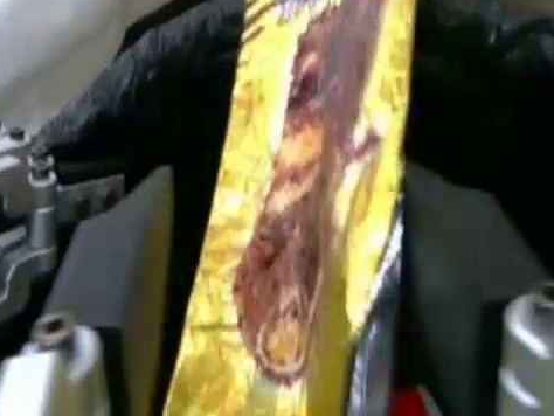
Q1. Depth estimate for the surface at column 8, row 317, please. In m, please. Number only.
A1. 0.176

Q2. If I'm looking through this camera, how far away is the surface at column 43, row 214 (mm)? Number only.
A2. 180

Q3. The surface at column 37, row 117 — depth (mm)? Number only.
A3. 534

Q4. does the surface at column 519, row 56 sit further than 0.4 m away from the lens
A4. no

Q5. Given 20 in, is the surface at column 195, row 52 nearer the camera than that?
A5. yes

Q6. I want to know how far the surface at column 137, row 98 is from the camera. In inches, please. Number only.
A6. 8.0

